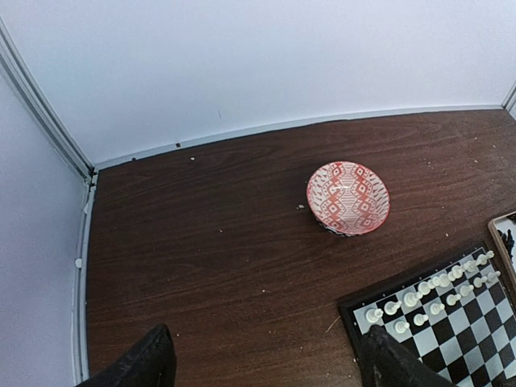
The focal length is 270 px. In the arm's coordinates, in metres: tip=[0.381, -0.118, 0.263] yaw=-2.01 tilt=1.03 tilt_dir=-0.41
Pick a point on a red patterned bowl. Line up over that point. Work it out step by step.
Red patterned bowl: at (348, 197)
Spot straight below the gripper: (275, 358)
Offset right in the image ≈ 0.115 m
Offset up in the image ≈ 0.230 m
Image right, in the arm's axes = (cos(yaw), sin(yaw)) = (cos(-2.01), sin(-2.01)) = (-0.425, -0.905)
Image up, in the arm's axes = (-sin(yaw), cos(yaw)) = (0.905, -0.425)
Move = offset right × image right + offset up × image up = 0.115 × (-0.425, -0.905) + 0.230 × (0.905, -0.425) = (0.159, -0.202) m
New position = tip + move = (0.381, -0.118) + (0.159, -0.202) = (0.540, -0.320) m
Length of the move = √(0.159² + (-0.202)²) = 0.257 m
Lined up before moving (within 0.02 m)? 0.257 ≥ 0.02, so no
